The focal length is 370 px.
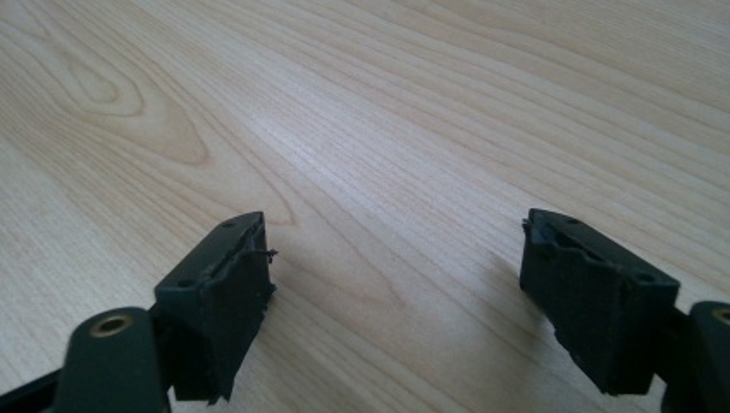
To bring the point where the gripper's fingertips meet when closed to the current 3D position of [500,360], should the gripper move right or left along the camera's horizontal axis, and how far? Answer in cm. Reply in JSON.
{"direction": "right", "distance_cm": 2.6}

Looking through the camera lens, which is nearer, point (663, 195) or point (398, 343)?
point (398, 343)

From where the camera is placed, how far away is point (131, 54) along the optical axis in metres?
0.151

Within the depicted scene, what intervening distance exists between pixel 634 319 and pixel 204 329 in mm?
70

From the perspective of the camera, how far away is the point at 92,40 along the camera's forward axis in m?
0.156

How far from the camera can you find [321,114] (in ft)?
0.445

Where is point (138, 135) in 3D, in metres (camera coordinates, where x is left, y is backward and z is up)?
(0.079, -0.131, 0.026)

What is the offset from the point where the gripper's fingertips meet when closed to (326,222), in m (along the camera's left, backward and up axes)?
(0.020, -0.001, 0.004)

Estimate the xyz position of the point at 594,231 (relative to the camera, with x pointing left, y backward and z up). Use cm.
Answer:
(-4.8, -7.7, -0.5)

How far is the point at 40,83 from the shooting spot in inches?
5.64

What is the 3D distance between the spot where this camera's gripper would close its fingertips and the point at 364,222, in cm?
1.0

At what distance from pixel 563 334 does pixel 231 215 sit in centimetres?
9.4

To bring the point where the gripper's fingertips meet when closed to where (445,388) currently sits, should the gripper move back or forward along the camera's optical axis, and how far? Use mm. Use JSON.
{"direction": "back", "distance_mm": 21}

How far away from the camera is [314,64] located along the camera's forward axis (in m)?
0.149

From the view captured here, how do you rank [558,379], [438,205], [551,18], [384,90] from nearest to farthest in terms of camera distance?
[558,379]
[438,205]
[384,90]
[551,18]

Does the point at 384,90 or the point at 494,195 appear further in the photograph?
the point at 384,90

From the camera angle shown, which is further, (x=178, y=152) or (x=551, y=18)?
(x=551, y=18)

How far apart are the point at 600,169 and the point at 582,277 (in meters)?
0.072

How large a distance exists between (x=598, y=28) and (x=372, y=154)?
121 mm

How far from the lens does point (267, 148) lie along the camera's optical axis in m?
0.128

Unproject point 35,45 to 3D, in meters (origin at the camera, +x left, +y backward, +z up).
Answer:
(0.136, -0.154, 0.067)

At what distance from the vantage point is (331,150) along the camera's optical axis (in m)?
0.128

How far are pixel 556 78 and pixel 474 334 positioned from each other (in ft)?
0.354

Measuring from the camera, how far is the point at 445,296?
4.04 inches

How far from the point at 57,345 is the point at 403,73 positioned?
139mm

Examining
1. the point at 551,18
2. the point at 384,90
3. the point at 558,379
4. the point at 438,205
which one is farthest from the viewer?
the point at 551,18

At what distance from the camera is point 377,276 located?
0.105 meters
